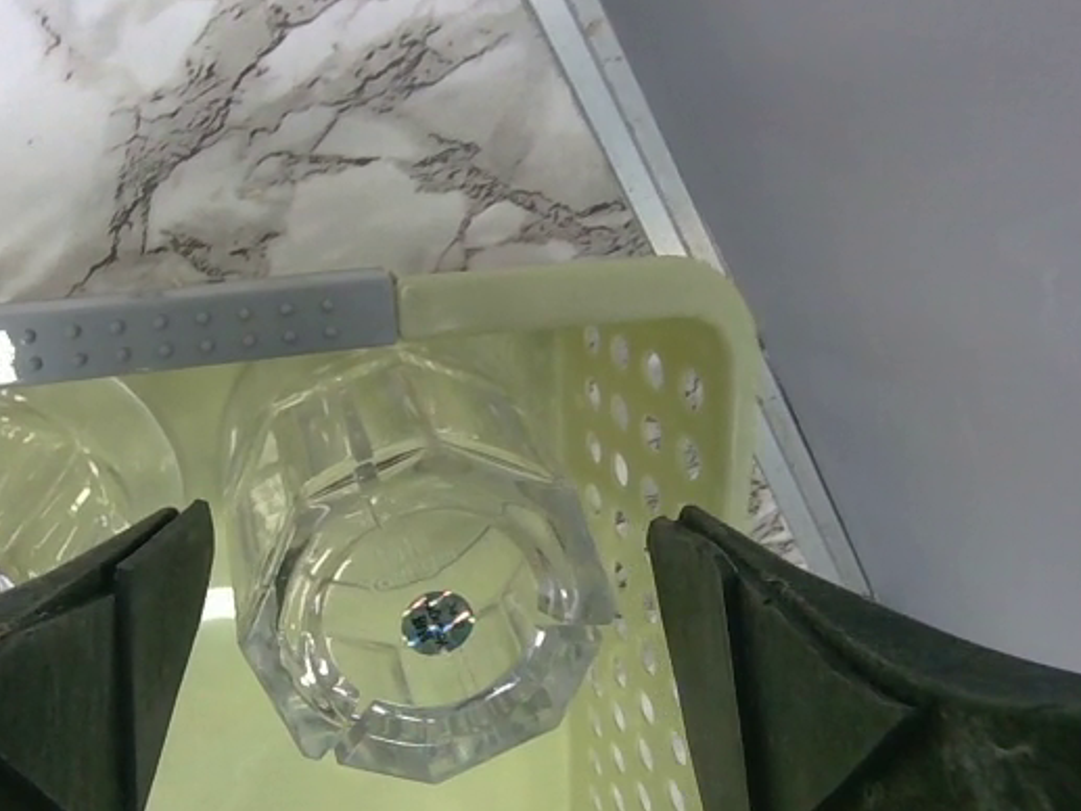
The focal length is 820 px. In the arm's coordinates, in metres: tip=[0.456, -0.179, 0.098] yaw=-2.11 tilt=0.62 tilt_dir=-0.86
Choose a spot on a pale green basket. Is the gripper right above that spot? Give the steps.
Pale green basket: at (624, 356)
Going straight down, the gripper lands at: (434, 527)
Offset right in the picture ≈ 0.053 m
Offset up in the picture ≈ 0.020 m
Picture right, in the arm's axes = (cos(yaw), sin(yaw)) = (cos(-2.11), sin(-2.11)) = (-0.513, -0.858)
Picture up, in the arm's axes = (-sin(yaw), cos(yaw)) = (0.858, -0.513)
Move = offset right × picture right + offset up × picture up = 0.053 × (-0.513, -0.858) + 0.020 × (0.858, -0.513) = (-0.010, -0.056) m
New position = tip + move = (0.456, -0.179) + (-0.010, -0.056) = (0.446, -0.235) m
Distance to move = √((-0.010)² + (-0.056)²) = 0.057 m
Lined up (within 0.02 m)? 0.057 ≥ 0.02, so no
